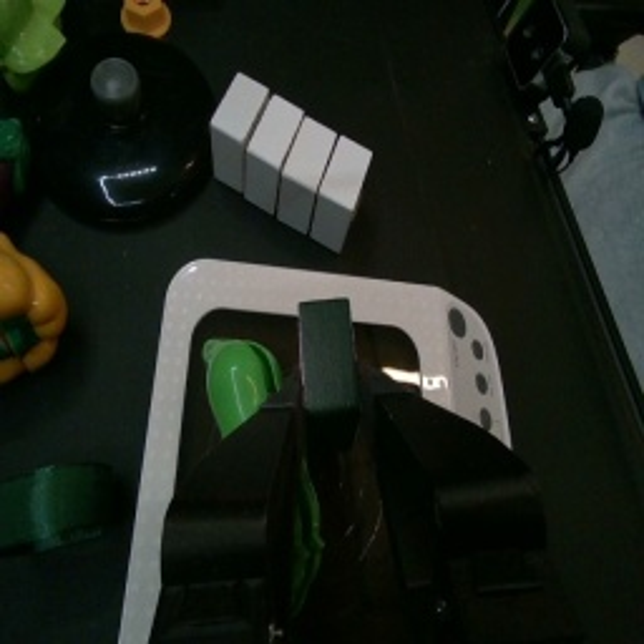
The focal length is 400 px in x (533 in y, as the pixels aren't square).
In this image, the depth of the white-rimmed stove at pixel (252, 293) is roughly 225 millimetres.
From the white-rimmed stove at pixel (252, 293) to the point at (406, 245) it is 132 millimetres.
The depth of the point at (406, 245) is 301 millimetres.
Measured from the camera, the point at (122, 423) is 227 millimetres away.
Along the camera's viewing axis, the point at (54, 267) is 249 millimetres out.
The camera sees the point at (36, 428) at a depth of 219 millimetres.
The actual distance between the point at (607, 521) and the point at (444, 139) is close to 249 millimetres.
